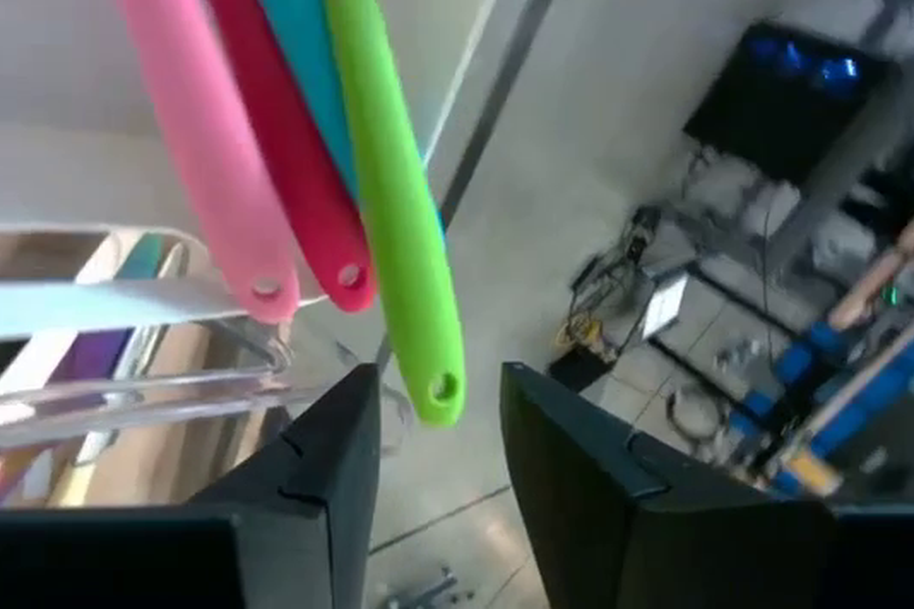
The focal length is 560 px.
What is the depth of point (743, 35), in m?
2.057
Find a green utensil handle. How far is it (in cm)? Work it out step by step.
Position in the image: (397, 206)
Opposite edges: (361, 215), (430, 199)
Size in the image = sqrt((430 - 361)^2 + (215 - 199)^2) = 71 px
Physical size ≈ 1.5 cm
Distance from the camera = focal length * physical size / size in the image = 560 * 1.5 / 71 = 11.8 cm
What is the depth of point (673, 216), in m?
2.514
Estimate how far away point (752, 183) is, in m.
2.293
